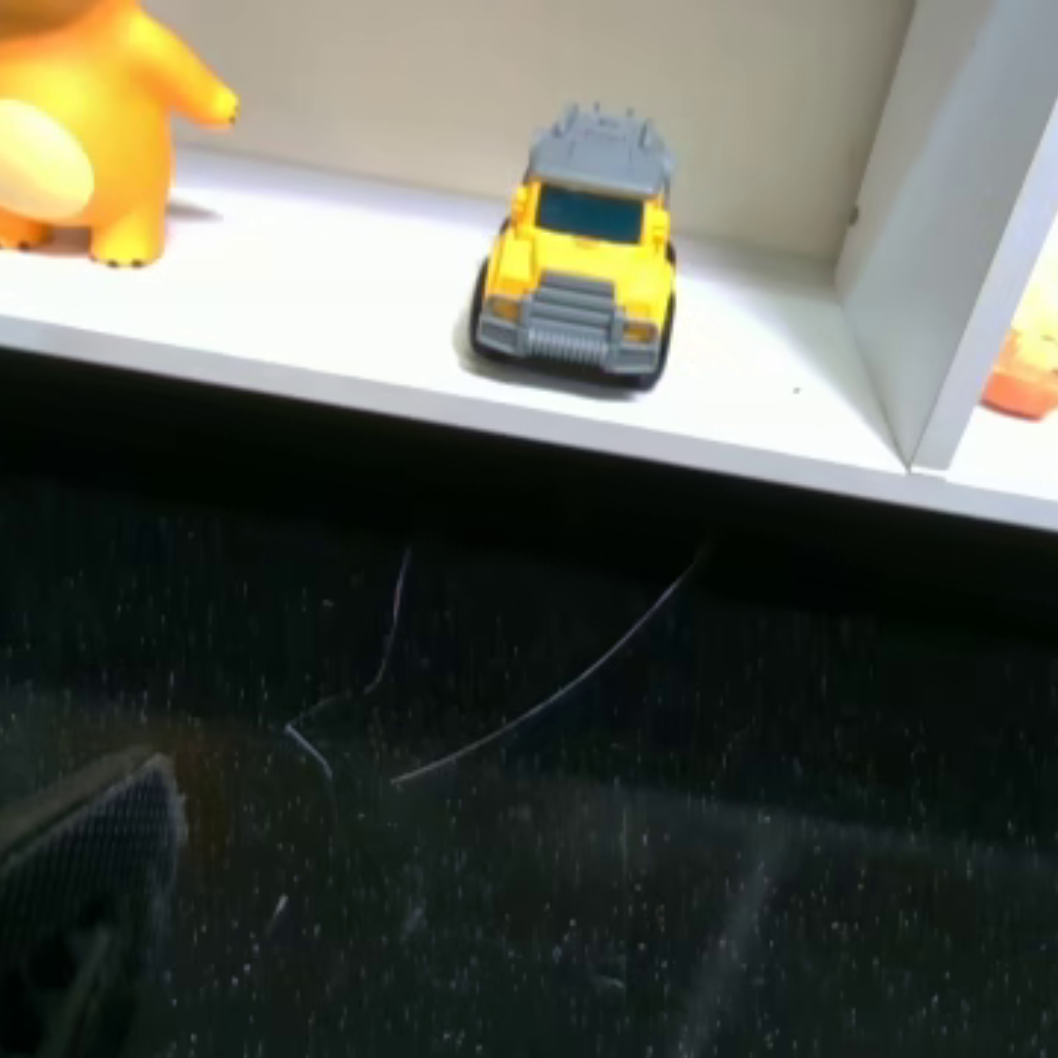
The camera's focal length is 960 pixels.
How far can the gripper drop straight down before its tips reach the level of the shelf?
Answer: around 6.4 centimetres
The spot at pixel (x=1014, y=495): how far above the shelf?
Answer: around 0.0 centimetres
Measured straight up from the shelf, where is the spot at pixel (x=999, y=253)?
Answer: around 6.7 centimetres
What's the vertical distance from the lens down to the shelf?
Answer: around 15.0 centimetres
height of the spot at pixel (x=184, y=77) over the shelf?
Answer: around 6.2 centimetres
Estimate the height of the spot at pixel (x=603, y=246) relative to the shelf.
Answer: around 4.7 centimetres
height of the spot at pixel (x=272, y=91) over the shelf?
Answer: around 2.9 centimetres
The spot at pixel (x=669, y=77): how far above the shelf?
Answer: around 6.4 centimetres
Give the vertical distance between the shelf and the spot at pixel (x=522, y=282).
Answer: around 3.6 centimetres
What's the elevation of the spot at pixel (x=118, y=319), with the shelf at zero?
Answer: around 0.0 centimetres
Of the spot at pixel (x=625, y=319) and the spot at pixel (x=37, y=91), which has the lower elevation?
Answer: the spot at pixel (x=625, y=319)
